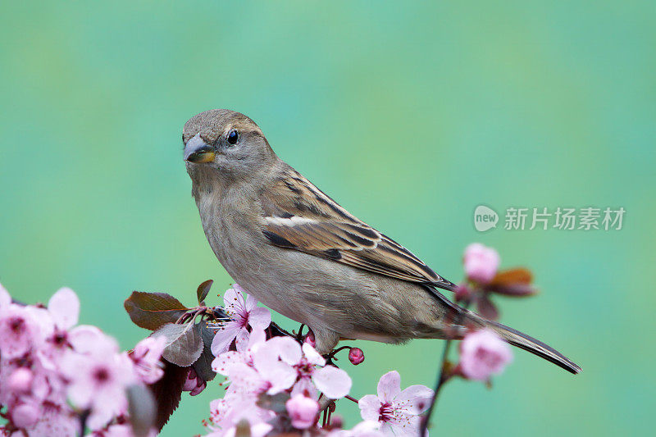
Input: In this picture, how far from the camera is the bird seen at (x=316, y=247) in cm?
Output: 30.3
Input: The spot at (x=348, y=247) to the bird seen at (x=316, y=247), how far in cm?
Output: 1.0
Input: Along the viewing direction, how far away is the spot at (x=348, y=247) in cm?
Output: 30.4
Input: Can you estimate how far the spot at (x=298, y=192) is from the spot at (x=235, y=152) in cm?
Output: 2.5
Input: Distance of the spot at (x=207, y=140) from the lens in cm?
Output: 30.0
